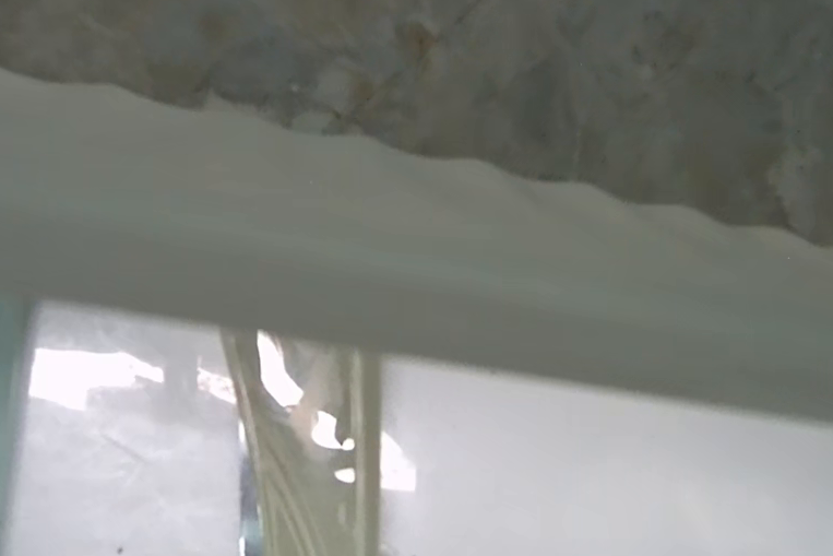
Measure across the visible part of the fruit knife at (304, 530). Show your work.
True span ≈ 2.4 cm
Endpoints: (243, 532), (379, 528)
Span in the image = √((379 - 243)² + (532 - 528)²) = 136 px
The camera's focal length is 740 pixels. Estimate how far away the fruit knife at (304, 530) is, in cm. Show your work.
Depth = focal length · true span / span in the image = 740 · 2.4 / 136 = 13.1 cm
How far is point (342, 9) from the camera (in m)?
0.100
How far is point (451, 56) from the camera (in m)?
0.104
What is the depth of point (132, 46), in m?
0.099
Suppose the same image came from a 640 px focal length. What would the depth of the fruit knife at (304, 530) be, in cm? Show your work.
Depth = focal length · true span / span in the image = 640 · 2.4 / 136 = 11.3 cm
